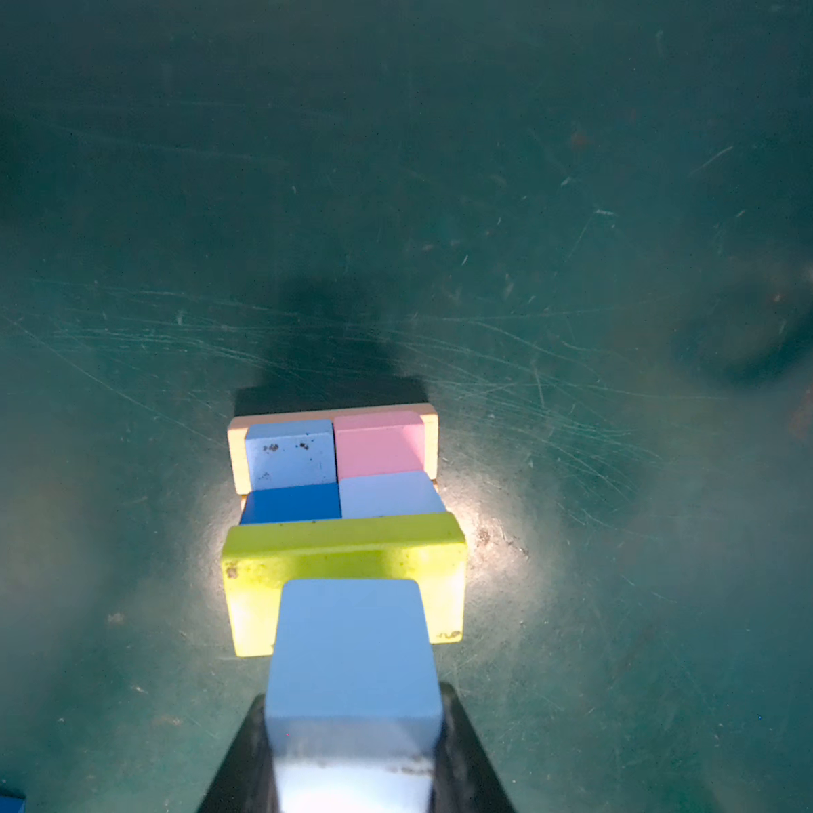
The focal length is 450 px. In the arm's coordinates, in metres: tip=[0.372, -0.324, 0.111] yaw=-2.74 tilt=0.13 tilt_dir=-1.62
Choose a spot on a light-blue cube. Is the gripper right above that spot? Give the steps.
Light-blue cube: at (351, 701)
Where the gripper would land: (340, 713)
Offset right in the picture ≈ 0.002 m
Offset up in the picture ≈ 0.014 m
Picture right, in the arm's axes = (cos(yaw), sin(yaw)) = (cos(-2.74), sin(-2.74)) = (-0.920, -0.391)
Picture up, in the arm's axes = (-sin(yaw), cos(yaw)) = (0.391, -0.920)
Move = offset right · picture right + offset up · picture up = 0.002 · (-0.920, -0.391) + 0.014 · (0.391, -0.920) = (0.004, -0.014) m
New position = tip + move = (0.372, -0.324) + (0.004, -0.014) = (0.376, -0.338) m
Length of the move = √(0.004² + (-0.014)²) = 0.015 m
Lined up (within 0.02 m)? 0.015 < 0.02, so yes
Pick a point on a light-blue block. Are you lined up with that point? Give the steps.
Light-blue block: at (288, 450)
Where the gripper would land: (340, 713)
Offset right in the picture ≈ -0.013 m
Offset up in the picture ≈ 0.027 m
Picture right, in the arm's axes = (cos(yaw), sin(yaw)) = (cos(-2.74), sin(-2.74)) = (-0.920, -0.391)
Picture up, in the arm's axes = (-sin(yaw), cos(yaw)) = (0.391, -0.920)
Move = offset right · picture right + offset up · picture up = -0.013 · (-0.920, -0.391) + 0.027 · (0.391, -0.920) = (0.023, -0.020) m
New position = tip + move = (0.372, -0.324) + (0.023, -0.020) = (0.395, -0.344) m
Length of the move = √(0.023² + (-0.020)²) = 0.030 m
Lined up (within 0.02 m)? 0.030 ≥ 0.02, so no
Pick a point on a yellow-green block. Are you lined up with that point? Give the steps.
Yellow-green block: at (415, 546)
Where the gripper would land: (340, 713)
Offset right in the picture ≈ 0.020 m
Offset up in the picture ≈ 0.020 m
Picture right, in the arm's axes = (cos(yaw), sin(yaw)) = (cos(-2.74), sin(-2.74)) = (-0.920, -0.391)
Picture up, in the arm's axes = (-sin(yaw), cos(yaw)) = (0.391, -0.920)
Move = offset right · picture right + offset up · picture up = 0.020 · (-0.920, -0.391) + 0.020 · (0.391, -0.920) = (-0.011, -0.026) m
New position = tip + move = (0.372, -0.324) + (-0.011, -0.026) = (0.361, -0.350) m
Length of the move = √((-0.011)² + (-0.026)²) = 0.028 m
Lined up (within 0.02 m)? 0.028 ≥ 0.02, so no
